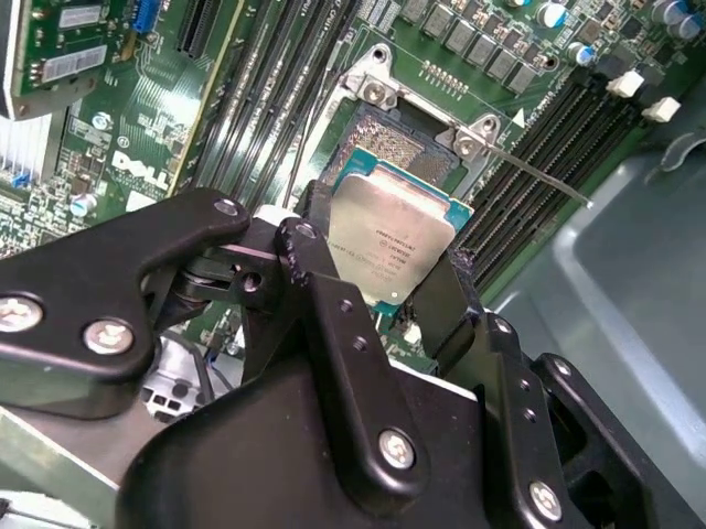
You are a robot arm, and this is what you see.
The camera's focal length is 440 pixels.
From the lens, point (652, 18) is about 6.5 inches away.
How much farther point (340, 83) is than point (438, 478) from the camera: 4.3 inches.
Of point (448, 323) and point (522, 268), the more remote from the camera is point (522, 268).
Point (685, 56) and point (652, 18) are 0.9 inches apart.
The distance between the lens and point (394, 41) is 6.8 inches.
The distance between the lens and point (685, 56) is 6.8 inches.
